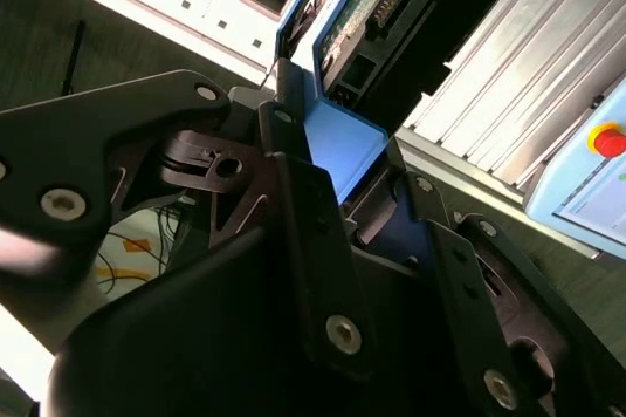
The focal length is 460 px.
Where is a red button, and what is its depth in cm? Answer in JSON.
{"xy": [611, 143], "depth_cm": 46.5}
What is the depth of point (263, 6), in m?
0.41
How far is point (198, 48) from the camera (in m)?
0.47
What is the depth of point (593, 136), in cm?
48.1
